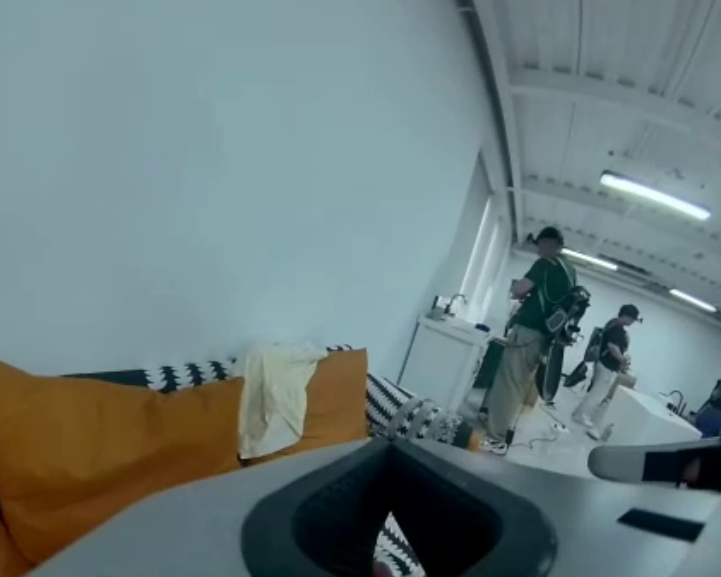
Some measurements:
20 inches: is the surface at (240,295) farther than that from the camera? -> Yes
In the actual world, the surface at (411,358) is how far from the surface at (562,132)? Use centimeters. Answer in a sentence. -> The distance of the surface at (411,358) from the surface at (562,132) is about 260.7 centimeters.
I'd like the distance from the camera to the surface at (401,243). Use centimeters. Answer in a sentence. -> The depth of the surface at (401,243) is 133.7 centimeters.
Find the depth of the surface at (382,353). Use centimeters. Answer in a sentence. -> The z-distance from the camera to the surface at (382,353) is 151.1 centimeters.
